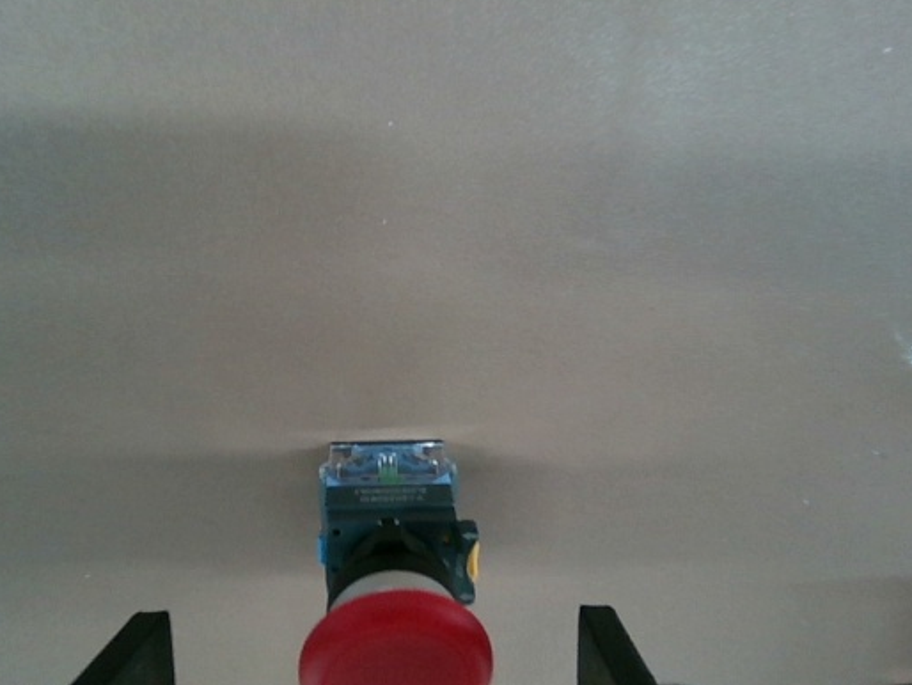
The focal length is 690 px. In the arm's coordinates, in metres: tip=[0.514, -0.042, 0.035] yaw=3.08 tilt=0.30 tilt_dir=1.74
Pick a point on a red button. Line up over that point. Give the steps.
Red button: pixel (394, 677)
Spot straight below the gripper: (379, 624)
Error right in the picture ≈ 0.003 m
Error up in the picture ≈ 0.015 m (measured parallel to the ground, though from here the point appears below the landing spot)
Picture right, in the arm's axes = (cos(yaw), sin(yaw)) = (cos(3.08), sin(3.08)) = (-0.998, 0.062)
Picture up, in the arm's axes = (-sin(yaw), cos(yaw)) = (-0.062, -0.998)
Move = error right × picture right + error up × picture up = 0.003 × (-0.998, 0.062) + 0.015 × (-0.062, -0.998) = (-0.004, -0.015) m
Target = tip + move = (0.514, -0.042) + (-0.004, -0.015) = (0.510, -0.057) m
Distance to move = √((-0.004)² + (-0.015)²) = 0.016 m
Lined up to begin with (within 0.02 m)? 0.016 < 0.02, so yes
